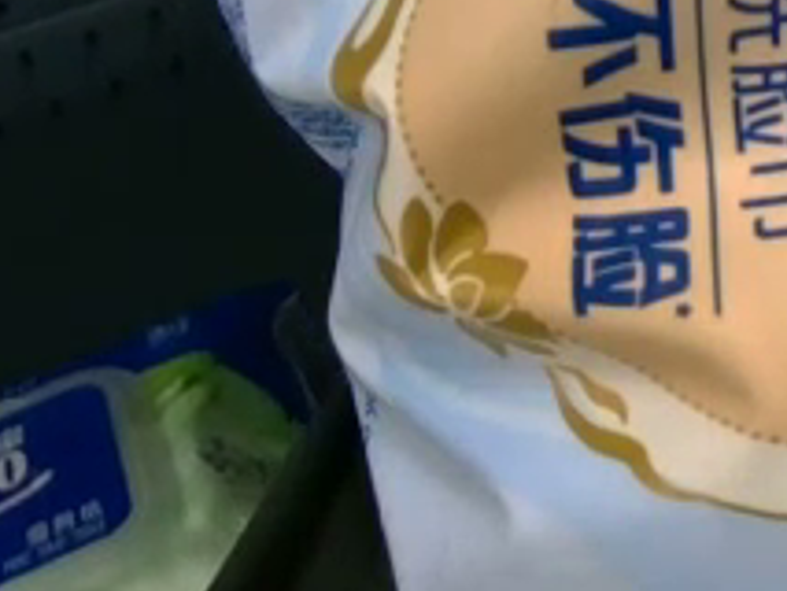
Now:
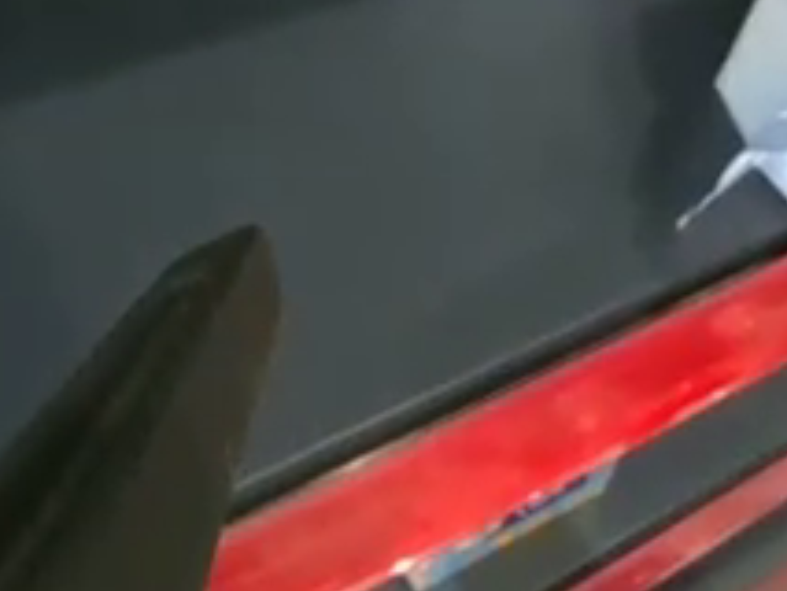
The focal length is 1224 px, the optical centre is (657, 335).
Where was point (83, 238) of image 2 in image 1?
hidden
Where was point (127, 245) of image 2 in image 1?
hidden
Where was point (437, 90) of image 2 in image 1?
out of view
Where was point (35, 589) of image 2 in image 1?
on the gripper
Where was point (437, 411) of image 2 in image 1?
out of view
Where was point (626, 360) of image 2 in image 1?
out of view
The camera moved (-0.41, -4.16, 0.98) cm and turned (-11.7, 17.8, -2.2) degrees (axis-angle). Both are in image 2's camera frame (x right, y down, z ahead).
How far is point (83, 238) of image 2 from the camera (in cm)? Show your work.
Match in image 1: hidden, so can't triangulate
Depth by eye: about 34.1 cm
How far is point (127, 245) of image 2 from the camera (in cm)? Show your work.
Match in image 1: hidden, so can't triangulate
Depth by eye: about 34.3 cm
